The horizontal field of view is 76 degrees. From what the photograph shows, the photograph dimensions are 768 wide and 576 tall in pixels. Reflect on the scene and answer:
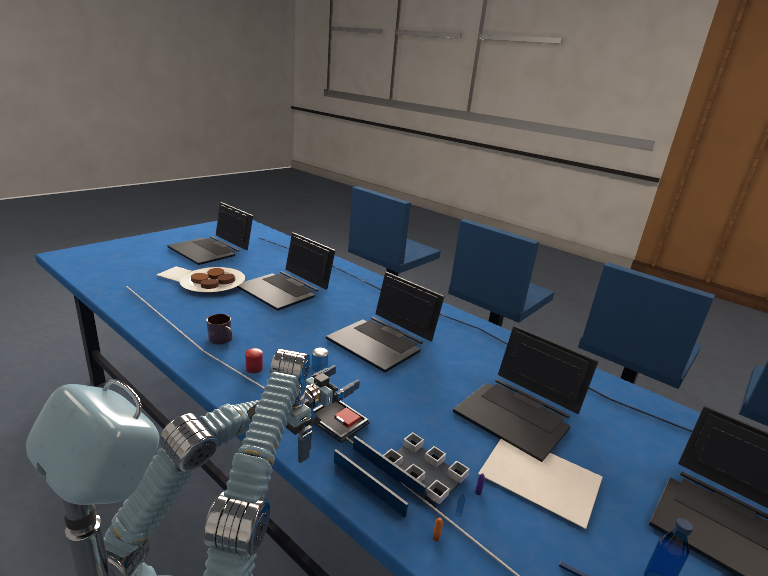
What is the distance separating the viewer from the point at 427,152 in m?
6.57

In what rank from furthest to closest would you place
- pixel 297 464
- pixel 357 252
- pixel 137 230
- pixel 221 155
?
pixel 221 155 > pixel 137 230 > pixel 357 252 > pixel 297 464

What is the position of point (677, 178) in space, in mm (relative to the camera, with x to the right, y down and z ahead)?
(2850, -1063, 4768)

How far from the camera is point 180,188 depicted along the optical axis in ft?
21.56

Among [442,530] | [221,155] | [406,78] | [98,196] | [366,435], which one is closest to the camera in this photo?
[442,530]

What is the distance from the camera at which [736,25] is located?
13.632 ft

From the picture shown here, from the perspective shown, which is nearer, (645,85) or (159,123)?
(645,85)

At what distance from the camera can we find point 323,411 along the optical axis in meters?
1.57

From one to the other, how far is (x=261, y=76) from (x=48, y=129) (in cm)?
303.7

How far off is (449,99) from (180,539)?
5624mm

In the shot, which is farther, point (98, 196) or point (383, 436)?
point (98, 196)

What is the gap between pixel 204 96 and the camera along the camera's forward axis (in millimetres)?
6897

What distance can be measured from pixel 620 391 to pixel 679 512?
580mm

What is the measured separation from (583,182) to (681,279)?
1405mm

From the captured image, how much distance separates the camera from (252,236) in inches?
118.71

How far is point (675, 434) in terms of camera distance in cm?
165.1

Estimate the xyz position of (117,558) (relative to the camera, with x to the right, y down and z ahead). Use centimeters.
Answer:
(-59.6, 60.5, 109.9)

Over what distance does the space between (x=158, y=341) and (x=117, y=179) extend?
17.924 feet

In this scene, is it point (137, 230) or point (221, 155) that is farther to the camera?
point (221, 155)

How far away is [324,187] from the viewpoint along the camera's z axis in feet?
24.07

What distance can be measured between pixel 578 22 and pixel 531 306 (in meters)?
3.63

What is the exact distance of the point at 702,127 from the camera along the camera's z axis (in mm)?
4495

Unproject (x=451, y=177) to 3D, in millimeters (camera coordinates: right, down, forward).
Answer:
(884, -1447, 6432)
